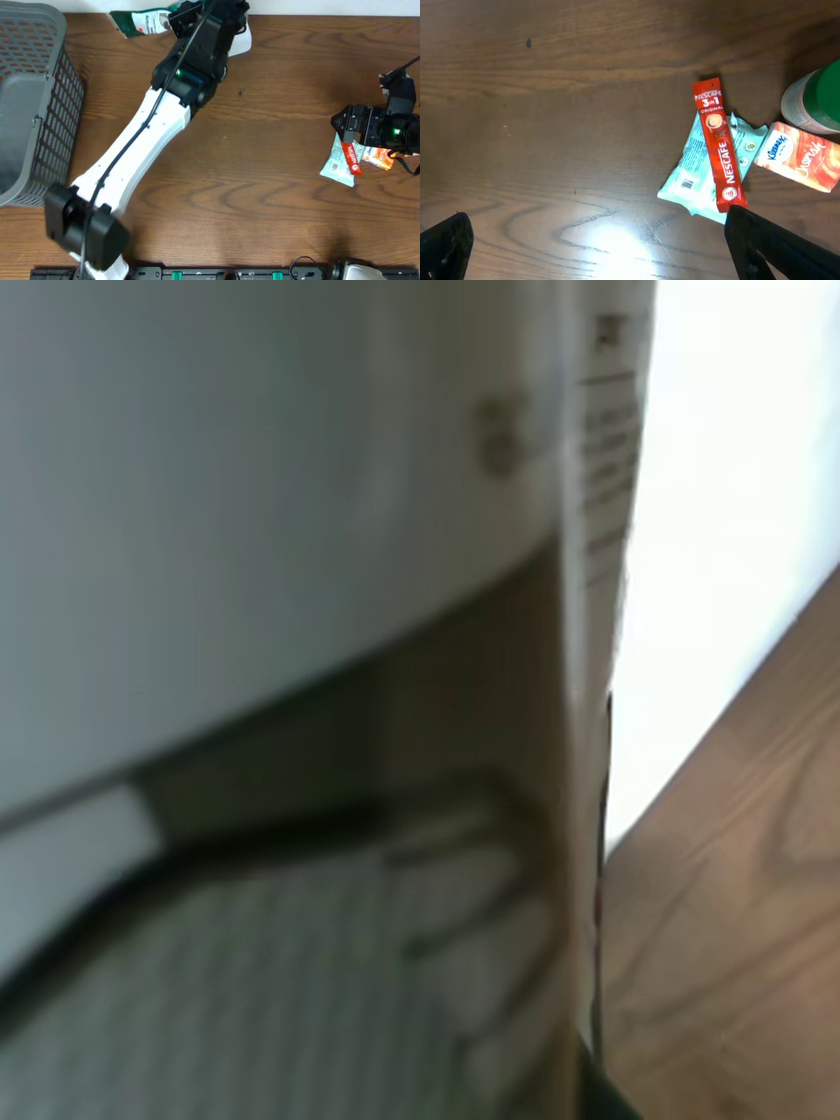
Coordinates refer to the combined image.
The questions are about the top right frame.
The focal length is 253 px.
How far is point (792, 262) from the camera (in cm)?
6.4
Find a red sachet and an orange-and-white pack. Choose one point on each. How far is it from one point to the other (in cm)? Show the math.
Red sachet: at (718, 144), depth ≈ 28.8 cm
Orange-and-white pack: at (805, 156), depth ≈ 26.7 cm
Difference in the image plane ≈ 8.4 cm
Depth difference = 28.8 − 26.7 = 2.1 cm
Straight-line distance = √(difference in the image plane² + depth difference²) = √(8.4² + 2.1²) = 8.7 cm
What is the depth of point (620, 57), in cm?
36.4
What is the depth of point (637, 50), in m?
0.356
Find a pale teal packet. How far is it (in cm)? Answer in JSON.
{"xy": [697, 183], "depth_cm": 30.2}
